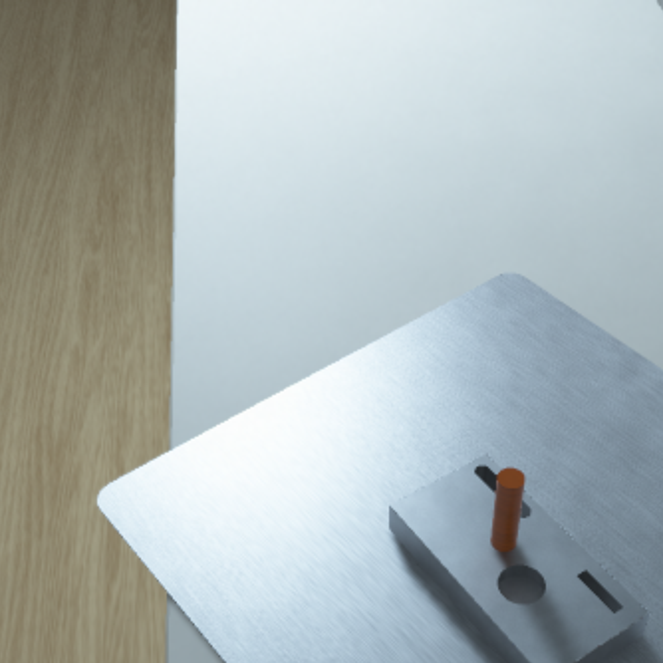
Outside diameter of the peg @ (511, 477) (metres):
0.015
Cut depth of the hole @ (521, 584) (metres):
0.010
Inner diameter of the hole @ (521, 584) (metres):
0.027
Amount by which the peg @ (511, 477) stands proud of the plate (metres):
0.055
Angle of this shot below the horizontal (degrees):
41
